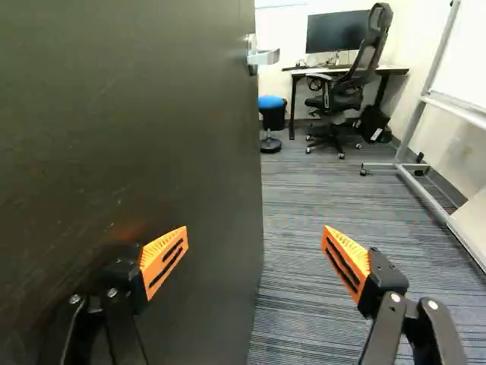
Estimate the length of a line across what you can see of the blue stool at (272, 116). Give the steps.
True size ≈ 60.5 cm
Edges: (272, 96), (272, 152)
Size in the image = 152 − 96 = 56 px
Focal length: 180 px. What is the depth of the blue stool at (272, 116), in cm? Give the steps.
Depth = focal length × true size ÷ size in the image = 180 × 60.5 ÷ 56 = 194.5 cm
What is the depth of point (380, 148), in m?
2.076
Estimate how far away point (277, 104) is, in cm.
185.0
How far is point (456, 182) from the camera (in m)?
1.310
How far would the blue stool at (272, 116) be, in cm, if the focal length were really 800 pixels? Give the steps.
Depth = focal length × true size ÷ size in the image = 800 × 60.5 ÷ 56 = 864.3 cm
